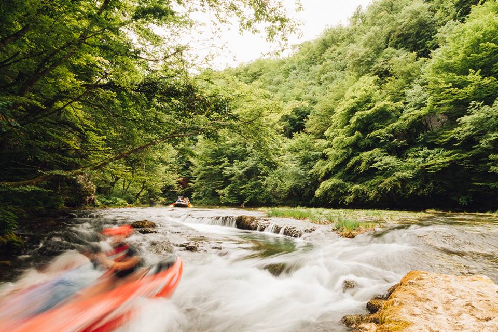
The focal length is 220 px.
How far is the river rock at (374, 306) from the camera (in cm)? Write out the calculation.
Opposite edges: (369, 312), (384, 299)
Real size: about 26.8 cm
Size in pixels = sqrt((384 - 369)^2 + (312 - 299)^2) = 20 px
Distance = focal length * real size / size in pixels = 220 * 26.8 / 20 = 294.8 cm
